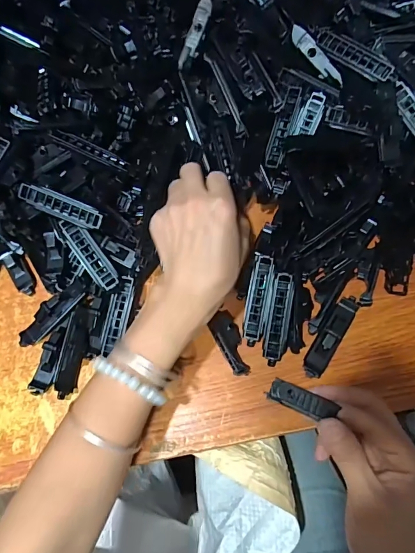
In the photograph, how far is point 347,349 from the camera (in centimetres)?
33.3

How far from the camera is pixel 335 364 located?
12.95 inches

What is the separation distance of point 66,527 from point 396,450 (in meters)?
0.206

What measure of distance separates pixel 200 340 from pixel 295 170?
17.5 cm

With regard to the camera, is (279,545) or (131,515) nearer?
(279,545)

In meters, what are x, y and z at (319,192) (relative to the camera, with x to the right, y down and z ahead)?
(0.098, -0.074, 0.334)

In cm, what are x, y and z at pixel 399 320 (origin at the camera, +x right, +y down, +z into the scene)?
(17.0, 3.9, 33.9)

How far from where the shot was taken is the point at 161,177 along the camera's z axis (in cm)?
33.7

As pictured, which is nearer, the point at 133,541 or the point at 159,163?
the point at 159,163

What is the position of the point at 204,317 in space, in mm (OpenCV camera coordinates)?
(-2, 31, 285)

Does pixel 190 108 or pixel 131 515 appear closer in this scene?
pixel 190 108

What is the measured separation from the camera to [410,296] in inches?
13.65

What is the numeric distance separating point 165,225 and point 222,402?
0.513ft

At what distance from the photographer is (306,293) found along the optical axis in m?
0.349

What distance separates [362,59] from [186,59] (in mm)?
154

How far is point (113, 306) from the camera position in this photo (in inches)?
13.43

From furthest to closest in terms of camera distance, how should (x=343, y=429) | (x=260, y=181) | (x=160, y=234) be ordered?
(x=260, y=181), (x=160, y=234), (x=343, y=429)

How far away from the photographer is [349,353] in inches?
13.06

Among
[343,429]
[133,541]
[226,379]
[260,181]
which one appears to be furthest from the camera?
[133,541]

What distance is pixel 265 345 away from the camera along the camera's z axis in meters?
0.330

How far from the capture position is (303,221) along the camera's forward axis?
0.349m

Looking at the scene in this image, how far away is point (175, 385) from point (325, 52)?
0.319 meters

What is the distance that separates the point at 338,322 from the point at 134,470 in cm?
34.8
